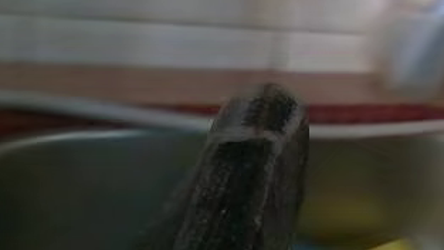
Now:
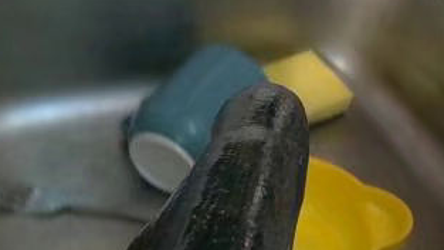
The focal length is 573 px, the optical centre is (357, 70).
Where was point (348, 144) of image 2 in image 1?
out of view
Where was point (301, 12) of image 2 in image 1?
[389, 199]
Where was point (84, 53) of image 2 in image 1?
hidden
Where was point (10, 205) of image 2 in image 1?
out of view
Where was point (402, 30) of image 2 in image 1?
out of view
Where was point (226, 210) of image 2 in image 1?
on the gripper
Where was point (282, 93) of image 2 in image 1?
on the gripper
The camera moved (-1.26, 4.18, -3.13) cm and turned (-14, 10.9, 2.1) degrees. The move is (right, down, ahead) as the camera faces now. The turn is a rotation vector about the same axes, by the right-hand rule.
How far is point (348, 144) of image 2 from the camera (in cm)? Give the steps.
Same point in image 1: out of view, so can't triangulate
Estimated depth ≈ 50.4 cm
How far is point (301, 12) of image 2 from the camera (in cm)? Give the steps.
Same point in image 1: (389, 199)
Lens distortion: small
Corrected for the turn = (389, 199) rotated by (14, -10.9, -2.1) degrees = (282, 58)
Shift in y = 58 − 12 = 46 px
Pixels from centre = 58 − 70 = -12 px
Depth = (focal length × move down − pixels from centre × move ahead) ÷ shift = (573 × 4.18 − (-12) × (-3.13)) ÷ 46 = (2395.14 − 37.56) ÷ 46 = 2357.58 ÷ 46 = 51.3 cm
